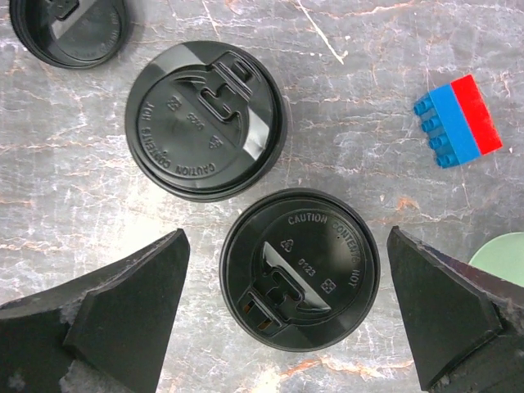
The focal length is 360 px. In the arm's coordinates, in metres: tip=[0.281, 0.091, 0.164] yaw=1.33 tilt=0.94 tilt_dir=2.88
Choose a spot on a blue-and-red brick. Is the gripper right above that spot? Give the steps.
Blue-and-red brick: pixel (458, 126)
Where the gripper would land: (287, 233)
Offset right in the picture ≈ 0.136 m
Offset up in the picture ≈ 0.080 m
Picture right, in the arm's axes = (cos(yaw), sin(yaw)) = (cos(1.33), sin(1.33)) = (0.238, 0.971)
Picture up, in the arm's axes = (-sin(yaw), cos(yaw)) = (-0.971, 0.238)
Move = offset right · picture right + offset up · picture up = 0.136 · (0.238, 0.971) + 0.080 · (-0.971, 0.238) = (-0.045, 0.151) m
New position = tip + move = (0.281, 0.091) + (-0.045, 0.151) = (0.236, 0.242) m
Length of the move = √((-0.045)² + 0.151²) = 0.158 m
Lined up (within 0.02 m)? 0.158 ≥ 0.02, so no
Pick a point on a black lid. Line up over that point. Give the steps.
Black lid: pixel (72, 32)
Where the gripper would land: (287, 233)
Offset right in the picture ≈ -0.183 m
Offset up in the picture ≈ 0.166 m
Picture right, in the arm's axes = (cos(yaw), sin(yaw)) = (cos(1.33), sin(1.33)) = (0.238, 0.971)
Picture up, in the arm's axes = (-sin(yaw), cos(yaw)) = (-0.971, 0.238)
Move = offset right · picture right + offset up · picture up = -0.183 · (0.238, 0.971) + 0.166 · (-0.971, 0.238) = (-0.205, -0.138) m
New position = tip + move = (0.281, 0.091) + (-0.205, -0.138) = (0.076, -0.047) m
Length of the move = √((-0.205)² + (-0.138)²) = 0.247 m
Lined up before the move (within 0.02 m)? 0.247 ≥ 0.02, so no
